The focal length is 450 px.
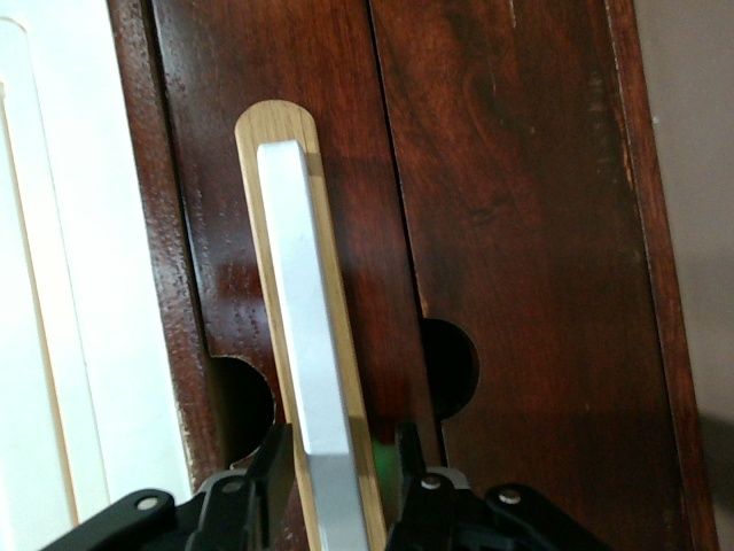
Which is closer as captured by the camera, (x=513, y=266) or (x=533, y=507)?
(x=533, y=507)

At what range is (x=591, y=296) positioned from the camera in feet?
0.592

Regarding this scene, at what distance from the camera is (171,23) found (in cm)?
16.2

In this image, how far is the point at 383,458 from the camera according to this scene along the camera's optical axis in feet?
0.564

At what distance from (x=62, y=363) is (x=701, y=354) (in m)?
0.245

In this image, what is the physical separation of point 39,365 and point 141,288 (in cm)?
4.4

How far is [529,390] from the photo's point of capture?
0.586ft

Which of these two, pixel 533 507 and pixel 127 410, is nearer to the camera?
pixel 533 507

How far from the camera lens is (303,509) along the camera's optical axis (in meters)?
0.156

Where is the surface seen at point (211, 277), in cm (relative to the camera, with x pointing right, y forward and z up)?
(-5.9, 16.4, 0.2)

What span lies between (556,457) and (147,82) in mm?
214

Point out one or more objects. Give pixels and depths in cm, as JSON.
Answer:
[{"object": "pale wood strip", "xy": [267, 126], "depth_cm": 16.2}]

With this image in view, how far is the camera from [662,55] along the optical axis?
0.563 feet

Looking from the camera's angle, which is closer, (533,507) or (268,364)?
(533,507)

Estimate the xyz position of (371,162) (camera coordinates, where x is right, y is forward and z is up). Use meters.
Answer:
(0.000, 0.170, 0.046)

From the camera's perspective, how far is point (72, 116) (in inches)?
6.21

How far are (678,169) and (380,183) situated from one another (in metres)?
0.118

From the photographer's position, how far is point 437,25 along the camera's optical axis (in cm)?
17.2
